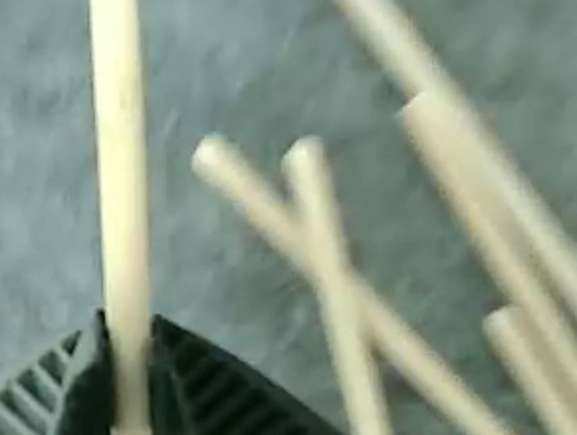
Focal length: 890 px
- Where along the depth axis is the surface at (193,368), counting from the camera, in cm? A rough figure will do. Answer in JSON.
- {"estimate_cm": 12}
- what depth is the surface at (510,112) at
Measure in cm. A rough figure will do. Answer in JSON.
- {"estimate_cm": 18}
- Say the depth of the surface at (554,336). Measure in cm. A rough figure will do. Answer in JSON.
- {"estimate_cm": 19}
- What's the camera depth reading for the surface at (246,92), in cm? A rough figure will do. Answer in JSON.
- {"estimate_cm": 18}
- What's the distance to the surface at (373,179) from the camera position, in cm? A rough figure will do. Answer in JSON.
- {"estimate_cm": 18}
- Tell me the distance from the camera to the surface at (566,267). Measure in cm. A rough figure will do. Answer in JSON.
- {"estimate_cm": 19}
